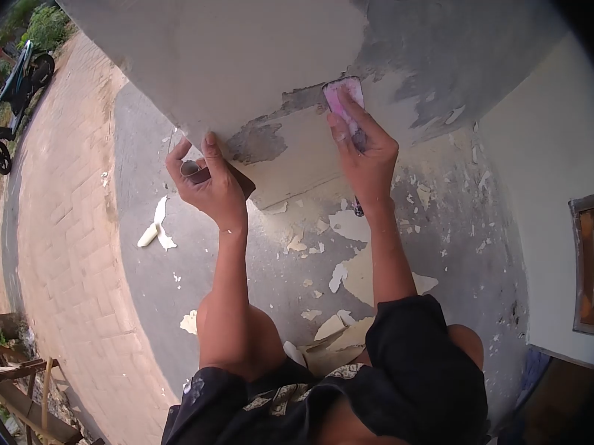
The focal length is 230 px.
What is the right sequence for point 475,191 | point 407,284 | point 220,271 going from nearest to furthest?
point 220,271, point 407,284, point 475,191

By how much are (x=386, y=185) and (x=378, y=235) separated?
0.234ft

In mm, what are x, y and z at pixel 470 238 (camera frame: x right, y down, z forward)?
(565, 49, 582)

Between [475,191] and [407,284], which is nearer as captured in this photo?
[407,284]

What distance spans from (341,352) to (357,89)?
61.7 cm

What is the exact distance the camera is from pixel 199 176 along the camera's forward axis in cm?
23.2

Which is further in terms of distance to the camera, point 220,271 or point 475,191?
point 475,191

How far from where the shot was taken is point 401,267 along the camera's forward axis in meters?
0.309

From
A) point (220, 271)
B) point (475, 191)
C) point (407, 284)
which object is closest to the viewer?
point (220, 271)

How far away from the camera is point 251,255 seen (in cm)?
64.4

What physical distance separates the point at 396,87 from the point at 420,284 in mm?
542

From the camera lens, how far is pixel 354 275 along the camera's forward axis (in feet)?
2.013

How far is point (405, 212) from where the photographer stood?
24.25 inches

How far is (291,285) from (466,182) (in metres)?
0.661

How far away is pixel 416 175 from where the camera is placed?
0.621 m

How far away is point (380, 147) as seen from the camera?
0.223 meters

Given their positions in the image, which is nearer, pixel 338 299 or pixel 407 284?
pixel 407 284

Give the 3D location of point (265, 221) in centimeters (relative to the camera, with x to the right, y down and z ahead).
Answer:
(-9.0, -0.4, 64.8)

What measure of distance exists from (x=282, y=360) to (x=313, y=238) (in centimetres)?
34.4

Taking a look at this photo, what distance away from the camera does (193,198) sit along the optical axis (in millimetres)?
234

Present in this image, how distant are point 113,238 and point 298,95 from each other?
987mm

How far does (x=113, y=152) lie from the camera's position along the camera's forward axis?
82.5 cm

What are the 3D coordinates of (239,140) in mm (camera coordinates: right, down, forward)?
(-68, -98, 254)
